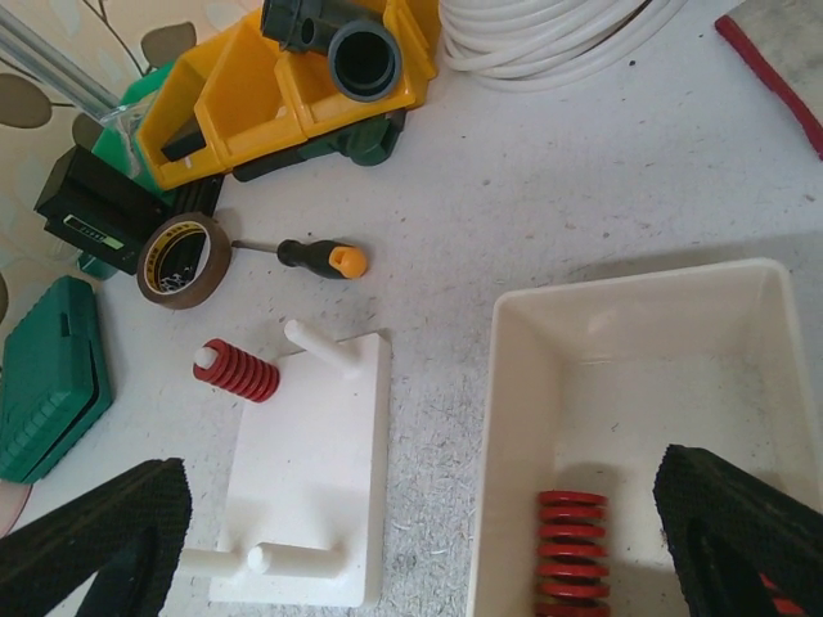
How wide is the small red spring @ x=235, y=372, for grasping purposes in metres? Just the number. -> 0.027
What's the depth of the tape roll @ x=158, y=289 in this frame in metres? Just the number. -> 0.494
Which is nearest the camera out of the large red spring @ x=572, y=590 and the small red spring @ x=235, y=372? -> large red spring
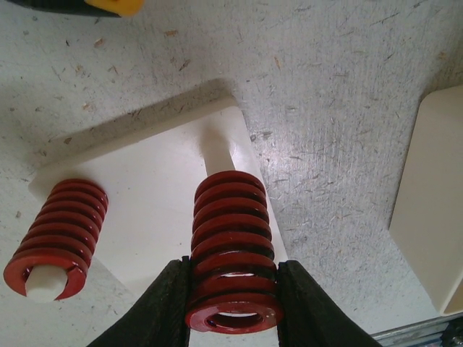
How wide is the large red spring @ x=232, y=300, for grasping purposes in metres? Just the number. -> 0.027
What's the depth of the large red spring @ x=232, y=300 in this frame in metres? Just the number. -> 0.076
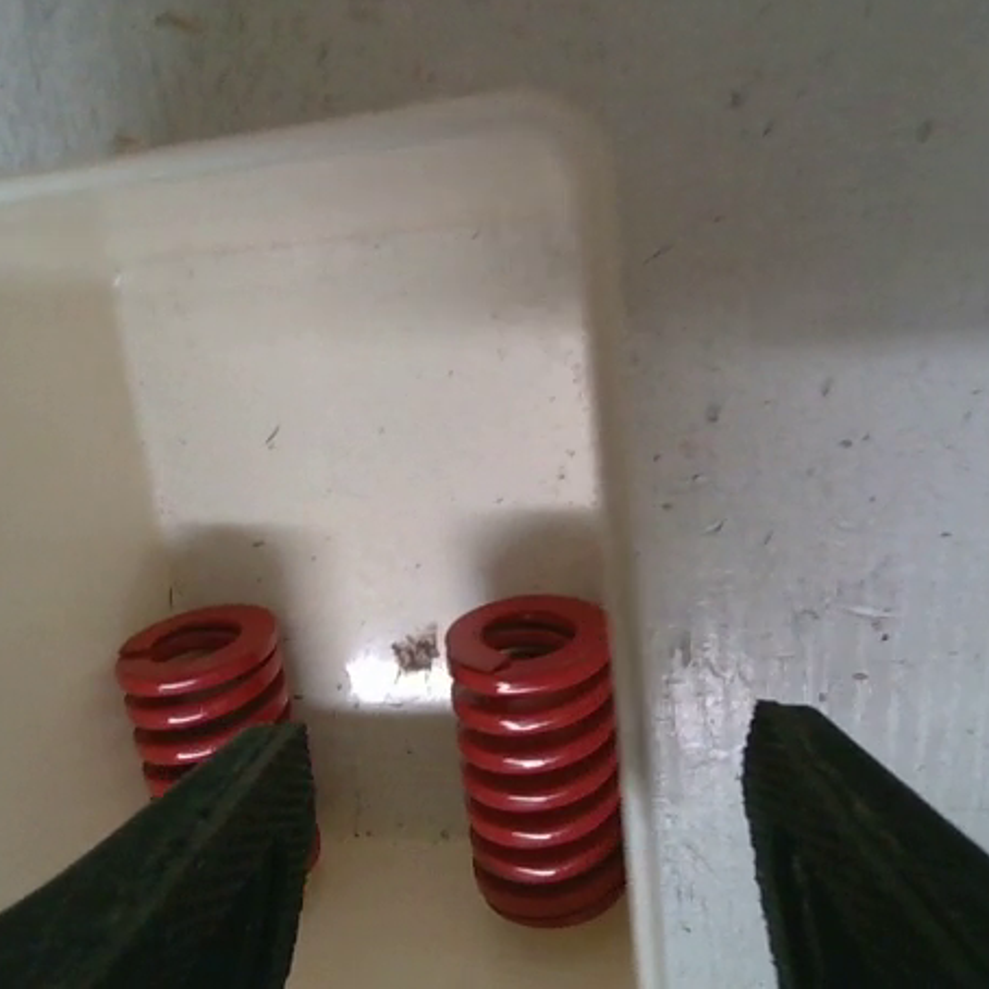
How wide is the red spring @ x=528, y=656, for grasping purposes in metres? Just the number. -> 0.027
What's the depth of the red spring @ x=528, y=656 in this frame in metres? Just the number. -> 0.149
